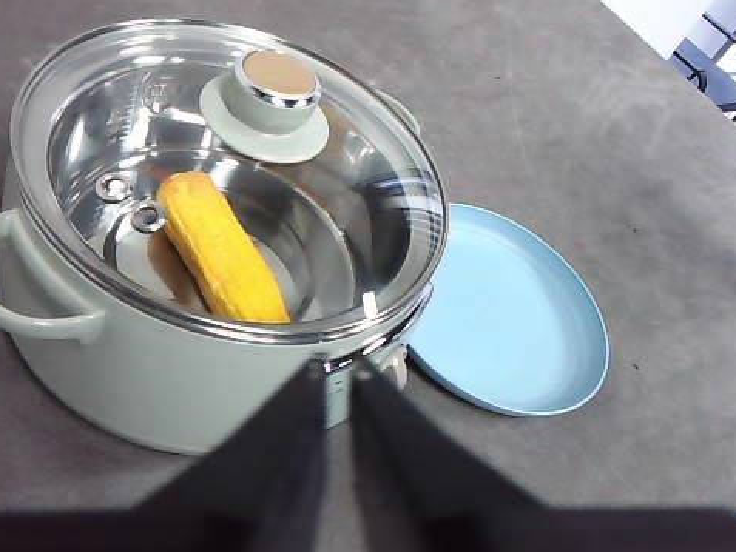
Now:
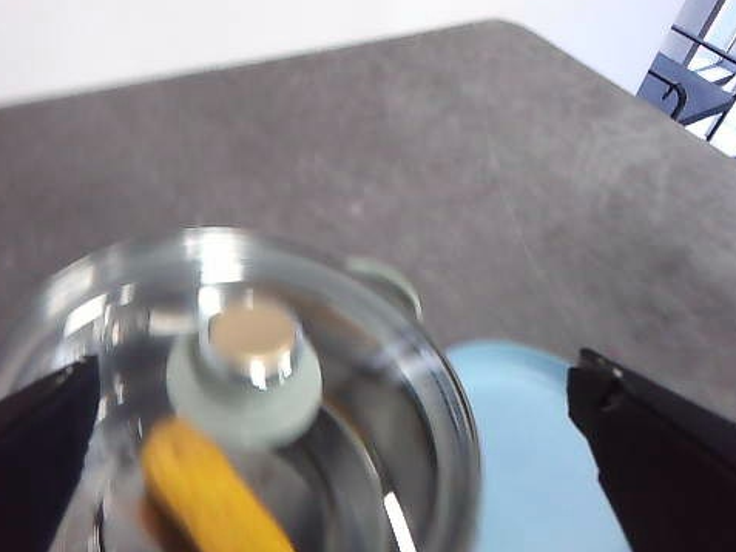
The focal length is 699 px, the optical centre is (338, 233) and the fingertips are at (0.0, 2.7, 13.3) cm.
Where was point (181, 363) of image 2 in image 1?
[213, 93]
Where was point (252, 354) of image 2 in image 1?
[276, 91]
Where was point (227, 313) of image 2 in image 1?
[262, 52]
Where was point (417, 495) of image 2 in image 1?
[384, 270]
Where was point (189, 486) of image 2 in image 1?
[197, 218]
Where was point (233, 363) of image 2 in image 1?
[259, 87]
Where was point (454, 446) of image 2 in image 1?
[426, 225]
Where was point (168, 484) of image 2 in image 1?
[181, 212]
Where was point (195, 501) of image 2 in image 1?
[200, 230]
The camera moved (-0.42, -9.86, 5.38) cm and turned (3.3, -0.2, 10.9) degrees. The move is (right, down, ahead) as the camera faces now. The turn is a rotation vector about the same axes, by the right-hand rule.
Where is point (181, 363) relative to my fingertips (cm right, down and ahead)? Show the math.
Same point in image 1: (213, 93)
Lens distortion: small
Corrected for the turn = (213, 93) rotated by (-3.3, 0.2, -10.9) degrees = (196, 160)
Parallax in y = 160 - 363 = -203 px
Pixels from centre = 160 - 233 = -73 px
Depth = (focal length * move down - pixels from centre * move ahead) / parallax = (699 * (-9.86) - (-73) * 5.38) / (-203) = (-6892.14 - (-392.74)) / (-203) = -6499.4 / (-203) = 32.0 cm
Right of the camera = (x - centre x) * depth / focal length = (181 - 338) * 32.0 / 699 = -7.2 cm
Down from the camera = (y - centre y) * depth / focal length = (363 - 233) * 32.0 / 699 = 6.0 cm
From the fingertips = (right, down, depth) - fingertips = (-7.2, 6.0, 32.0) - (0.0, 2.7, 13.3) = (-7.2, 3.3, 18.7) cm
Between the fingers? no
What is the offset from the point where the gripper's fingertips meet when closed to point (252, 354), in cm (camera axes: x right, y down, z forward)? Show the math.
Same point in image 1: (276, 91)
Lens distortion: small
Corrected for the turn = (276, 91) rotated by (-3.3, 0.2, -10.9) degrees = (257, 146)
Parallax in y = 146 - 354 = -208 px
Pixels from centre = 146 - 233 = -87 px
Depth = (focal length * move down - pixels from centre * move ahead) / parallax = (699 * (-9.86) - (-87) * 5.38) / (-208) = (-6892.14 - (-468.06)) / (-208) = -6424.08 / (-208) = 30.9 cm
Right of the camera = (x - centre x) * depth / focal length = (252 - 338) * 30.9 / 699 = -3.8 cm
Down from the camera = (y - centre y) * depth / focal length = (354 - 233) * 30.9 / 699 = 5.3 cm
From the fingertips = (right, down, depth) - fingertips = (-3.8, 5.3, 30.9) - (0.0, 2.7, 13.3) = (-3.8, 2.6, 17.6) cm
Between the fingers? no
